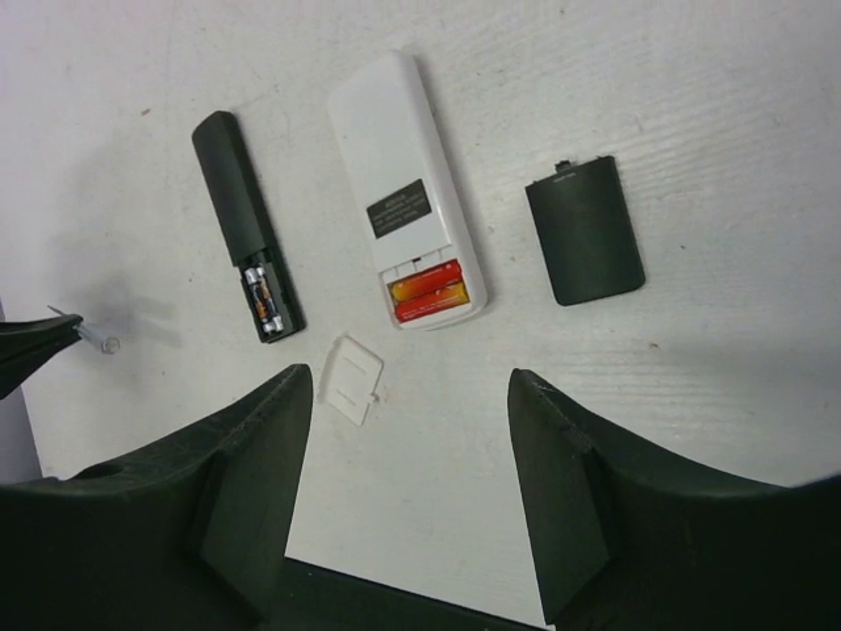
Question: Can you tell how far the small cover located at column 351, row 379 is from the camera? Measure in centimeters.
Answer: Close to 31.0cm.

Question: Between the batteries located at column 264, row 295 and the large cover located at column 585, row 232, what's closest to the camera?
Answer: The large cover sits closer.

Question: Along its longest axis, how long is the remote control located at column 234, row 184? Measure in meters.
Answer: Probably 0.148m.

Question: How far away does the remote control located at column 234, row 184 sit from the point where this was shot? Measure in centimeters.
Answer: Close to 32.5cm.

